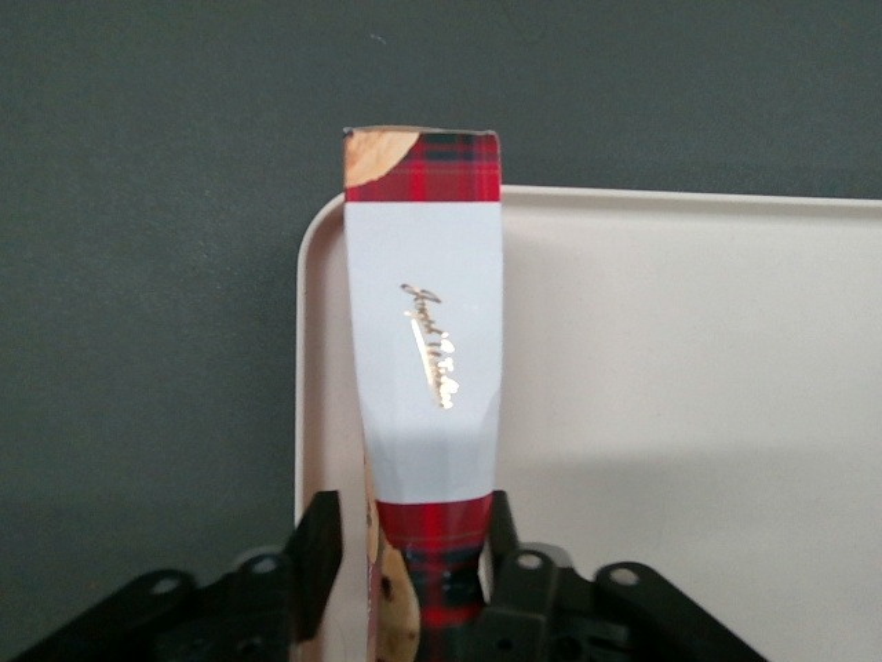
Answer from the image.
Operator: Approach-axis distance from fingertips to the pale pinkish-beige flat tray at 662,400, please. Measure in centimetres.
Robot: 5.9 centimetres
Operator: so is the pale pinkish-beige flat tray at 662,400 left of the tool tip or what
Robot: No
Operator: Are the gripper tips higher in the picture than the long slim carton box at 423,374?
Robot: No
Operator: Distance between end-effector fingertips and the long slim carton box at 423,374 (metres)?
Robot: 0.059 metres
